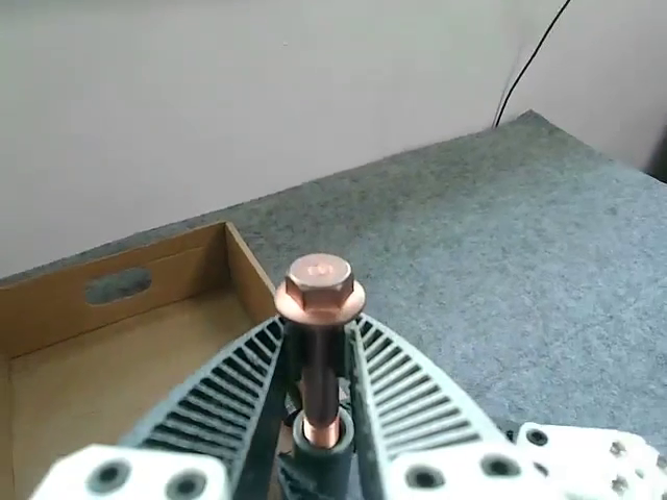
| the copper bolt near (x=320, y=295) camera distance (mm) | 103 |
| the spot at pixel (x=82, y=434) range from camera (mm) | 284 |
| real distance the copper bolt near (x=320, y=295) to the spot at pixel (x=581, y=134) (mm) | 792 |
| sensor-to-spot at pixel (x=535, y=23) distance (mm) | 566 |
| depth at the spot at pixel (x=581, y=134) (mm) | 756 |
